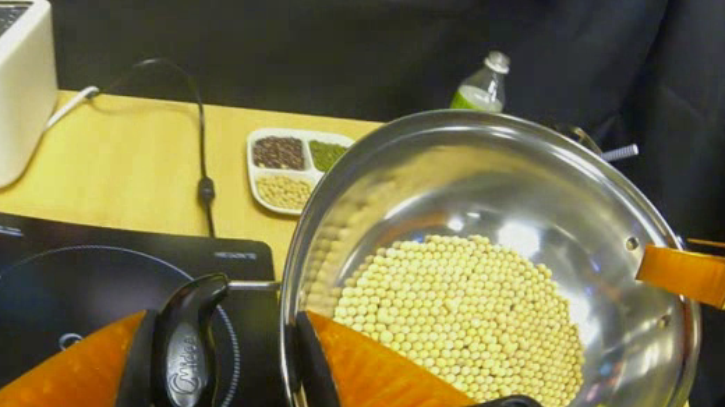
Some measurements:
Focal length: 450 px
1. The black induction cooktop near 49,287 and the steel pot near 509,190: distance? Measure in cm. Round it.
About 32 cm.
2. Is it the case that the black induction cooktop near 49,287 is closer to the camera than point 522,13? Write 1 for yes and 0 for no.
1
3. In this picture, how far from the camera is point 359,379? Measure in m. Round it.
About 0.11 m.
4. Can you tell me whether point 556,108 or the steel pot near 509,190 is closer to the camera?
The steel pot near 509,190.
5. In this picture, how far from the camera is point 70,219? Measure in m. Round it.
About 0.35 m.
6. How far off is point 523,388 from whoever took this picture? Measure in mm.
About 222 mm.
